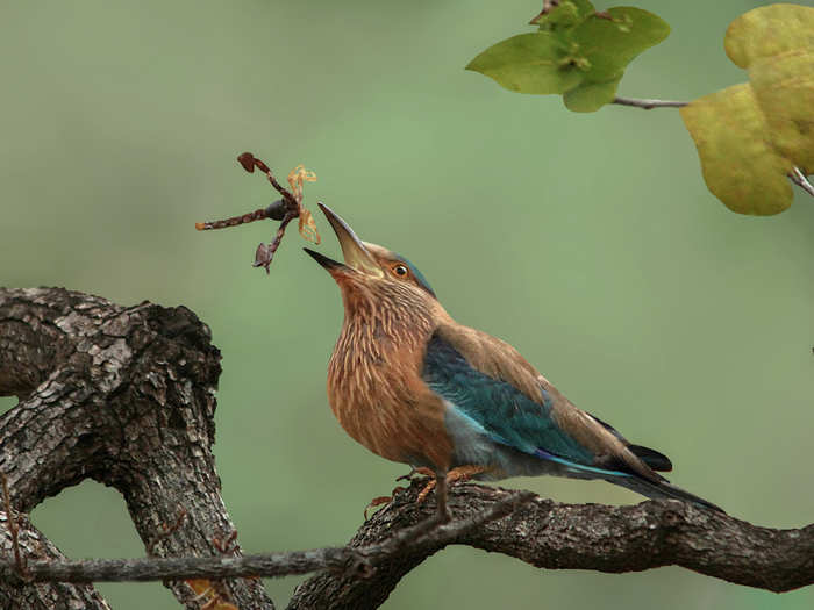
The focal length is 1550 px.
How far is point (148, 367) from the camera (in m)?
1.070
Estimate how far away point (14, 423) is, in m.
1.047
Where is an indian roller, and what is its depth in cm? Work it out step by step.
Position in the image: (458, 388)
Endpoints: (305, 249), (716, 507)
Size in the image = sqrt((716 - 305)^2 + (507 - 249)^2) = 485 px
Real size ≈ 31.2 cm
Distance = focal length * real size / size in the image = 1550 * 31.2 / 485 = 99.7 cm
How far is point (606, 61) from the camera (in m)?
0.733
